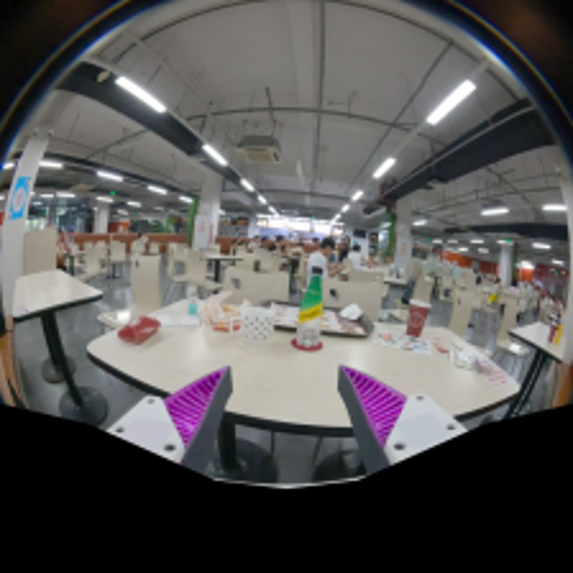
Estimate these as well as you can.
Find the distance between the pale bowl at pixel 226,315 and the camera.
65.8 centimeters.
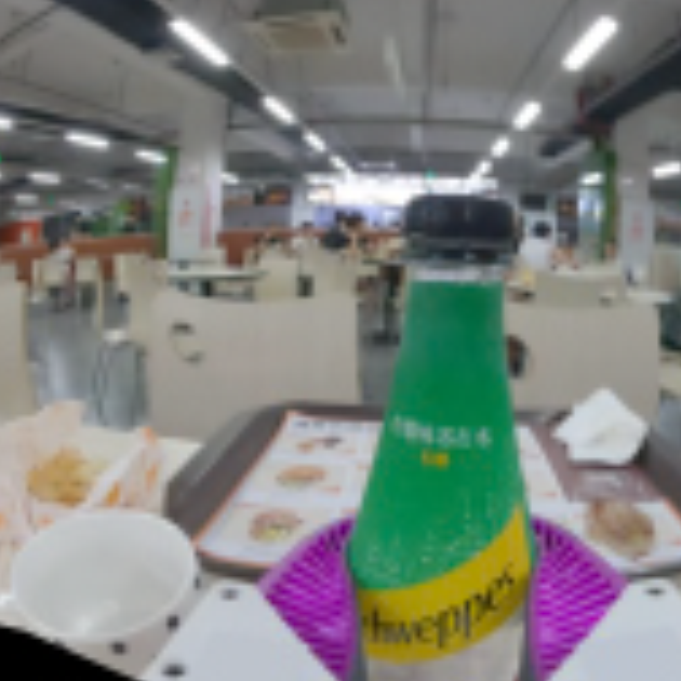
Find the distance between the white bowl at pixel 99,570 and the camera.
19.1 centimeters.
